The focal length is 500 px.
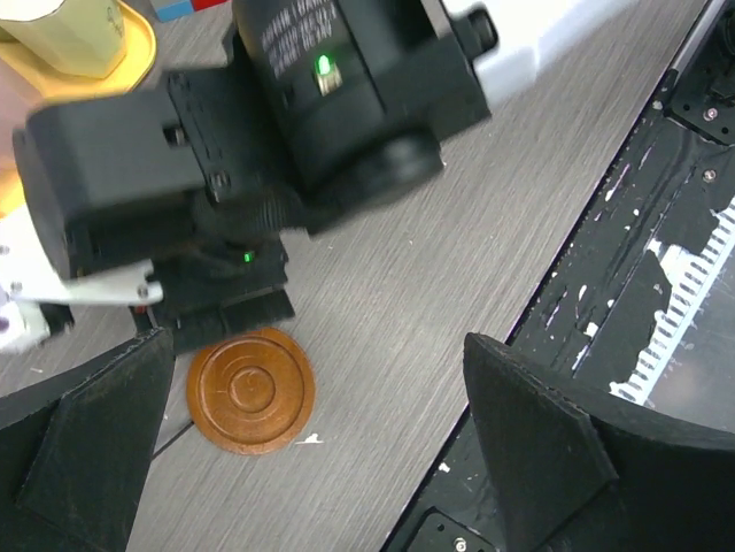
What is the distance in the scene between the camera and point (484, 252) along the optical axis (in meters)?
0.453

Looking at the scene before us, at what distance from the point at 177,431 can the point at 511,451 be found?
0.371 metres

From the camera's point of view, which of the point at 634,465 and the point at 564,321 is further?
the point at 564,321

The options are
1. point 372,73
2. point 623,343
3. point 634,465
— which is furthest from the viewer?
point 623,343

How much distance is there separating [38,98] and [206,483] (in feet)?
1.141

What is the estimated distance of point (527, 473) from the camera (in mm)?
105

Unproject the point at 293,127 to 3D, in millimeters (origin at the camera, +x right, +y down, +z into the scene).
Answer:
(-23, -47, 154)

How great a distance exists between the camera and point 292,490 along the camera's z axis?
422 mm

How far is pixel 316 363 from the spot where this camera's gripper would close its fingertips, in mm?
290

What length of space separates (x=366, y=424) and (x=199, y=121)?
329 millimetres

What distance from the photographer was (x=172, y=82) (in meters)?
0.162

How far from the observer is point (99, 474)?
96 millimetres

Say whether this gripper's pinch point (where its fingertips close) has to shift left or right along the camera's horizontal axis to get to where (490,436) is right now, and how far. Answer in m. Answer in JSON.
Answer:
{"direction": "right", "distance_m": 0.046}

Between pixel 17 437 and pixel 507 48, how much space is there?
0.458 feet

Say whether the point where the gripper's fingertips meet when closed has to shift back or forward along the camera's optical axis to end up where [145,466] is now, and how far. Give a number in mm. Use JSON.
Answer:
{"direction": "back", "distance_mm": 26}

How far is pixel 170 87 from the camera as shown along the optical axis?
0.161 meters

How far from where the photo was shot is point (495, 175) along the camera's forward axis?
0.459 meters

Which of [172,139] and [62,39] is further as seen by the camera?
[62,39]

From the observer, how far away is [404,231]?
1.465ft

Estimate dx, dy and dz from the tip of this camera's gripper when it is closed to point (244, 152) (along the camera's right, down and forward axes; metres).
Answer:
(-0.028, -0.062, 0.022)

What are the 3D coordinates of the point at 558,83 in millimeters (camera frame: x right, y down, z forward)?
(174, -176, 470)

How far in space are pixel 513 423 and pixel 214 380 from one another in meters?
0.344

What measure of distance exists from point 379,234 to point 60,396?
14.54 inches

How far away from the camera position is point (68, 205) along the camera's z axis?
0.135 meters

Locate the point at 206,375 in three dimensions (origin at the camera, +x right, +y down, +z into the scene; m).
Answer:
(-0.137, 0.084, 0.410)

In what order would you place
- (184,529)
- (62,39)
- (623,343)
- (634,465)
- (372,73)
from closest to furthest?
1. (634,465)
2. (372,73)
3. (62,39)
4. (184,529)
5. (623,343)

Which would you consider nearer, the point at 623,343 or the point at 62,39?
the point at 62,39
